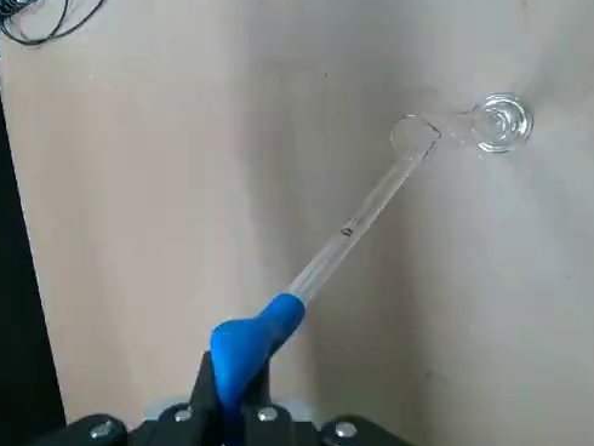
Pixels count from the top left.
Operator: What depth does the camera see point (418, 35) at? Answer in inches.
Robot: About 20.5 inches from the camera.
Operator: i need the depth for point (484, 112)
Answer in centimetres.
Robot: 50.0 centimetres or so.
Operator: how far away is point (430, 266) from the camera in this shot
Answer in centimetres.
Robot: It's roughly 57.1 centimetres from the lens.
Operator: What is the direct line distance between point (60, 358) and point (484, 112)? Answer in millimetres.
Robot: I get 1204 millimetres.
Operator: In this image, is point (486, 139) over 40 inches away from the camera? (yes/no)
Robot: No.
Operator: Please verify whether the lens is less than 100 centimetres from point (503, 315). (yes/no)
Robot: Yes.
